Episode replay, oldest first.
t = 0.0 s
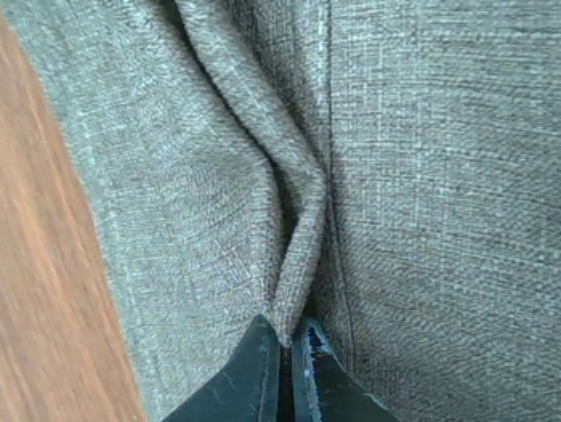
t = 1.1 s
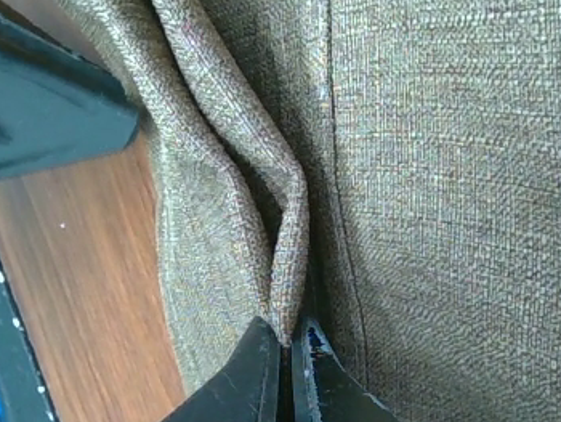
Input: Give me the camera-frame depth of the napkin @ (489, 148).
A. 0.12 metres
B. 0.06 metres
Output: A.
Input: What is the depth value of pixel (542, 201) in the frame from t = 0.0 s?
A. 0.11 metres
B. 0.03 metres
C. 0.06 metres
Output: A.
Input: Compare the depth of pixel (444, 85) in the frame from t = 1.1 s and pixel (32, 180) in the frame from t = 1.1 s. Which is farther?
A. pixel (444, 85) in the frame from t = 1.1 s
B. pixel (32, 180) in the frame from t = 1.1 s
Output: B.
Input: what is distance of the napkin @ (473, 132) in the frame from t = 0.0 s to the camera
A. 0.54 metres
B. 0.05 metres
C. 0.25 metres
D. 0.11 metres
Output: D.
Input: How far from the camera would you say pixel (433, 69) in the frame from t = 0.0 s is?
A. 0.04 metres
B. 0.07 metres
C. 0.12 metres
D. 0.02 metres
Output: C.
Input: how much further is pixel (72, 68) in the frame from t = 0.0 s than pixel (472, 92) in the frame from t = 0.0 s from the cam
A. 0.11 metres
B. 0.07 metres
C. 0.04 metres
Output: C.
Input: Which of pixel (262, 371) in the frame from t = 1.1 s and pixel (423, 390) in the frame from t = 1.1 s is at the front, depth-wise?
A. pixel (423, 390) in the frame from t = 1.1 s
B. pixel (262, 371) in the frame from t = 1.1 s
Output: B.
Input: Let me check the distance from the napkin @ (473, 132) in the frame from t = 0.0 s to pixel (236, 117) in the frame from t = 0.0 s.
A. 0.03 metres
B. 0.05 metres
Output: B.
